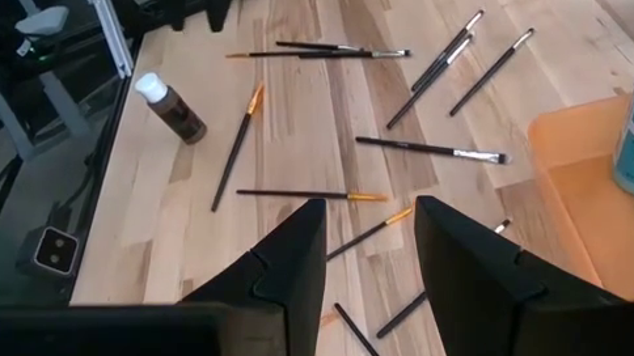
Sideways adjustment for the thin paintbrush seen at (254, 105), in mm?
115mm left
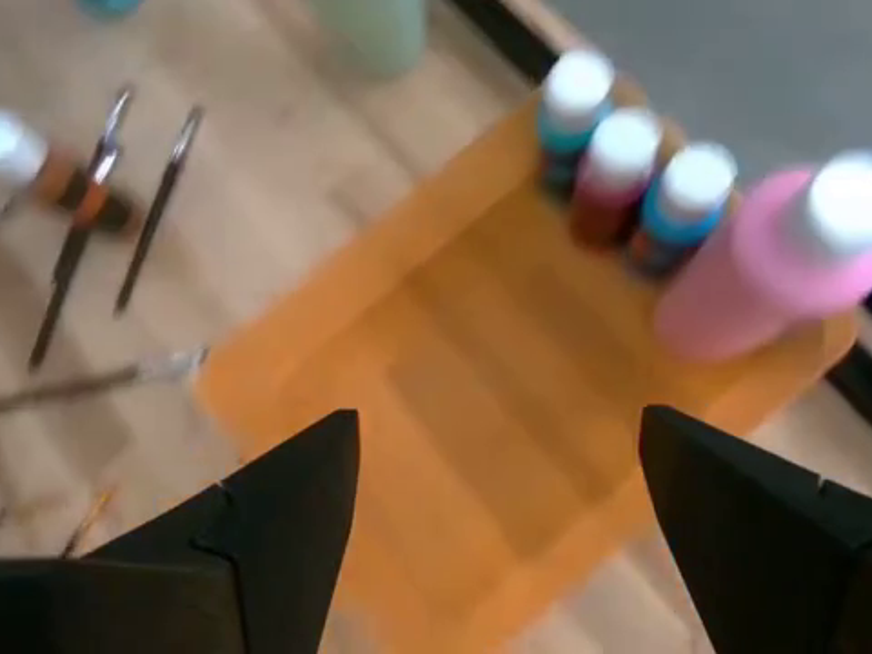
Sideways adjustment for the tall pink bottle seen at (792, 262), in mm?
94mm right
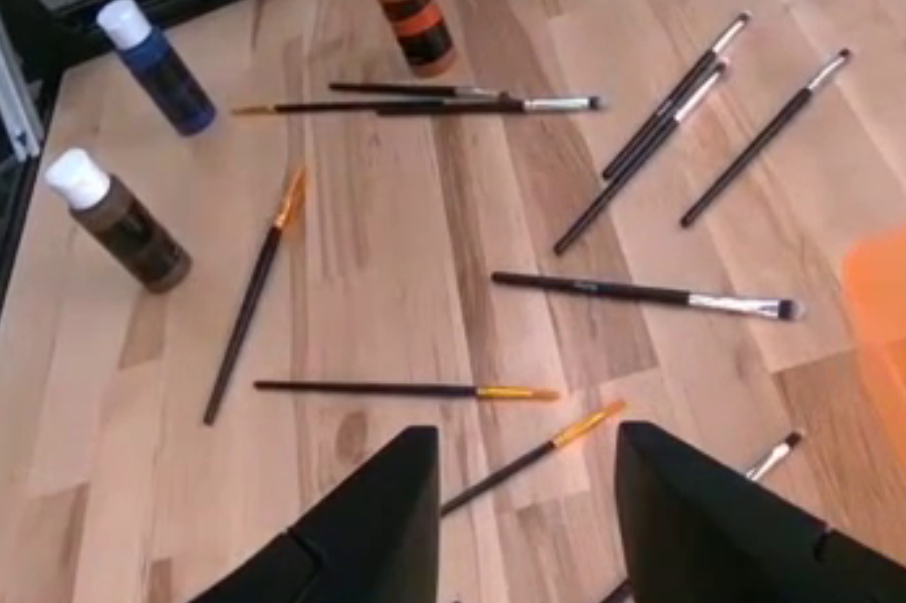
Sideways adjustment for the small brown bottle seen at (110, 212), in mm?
205mm left
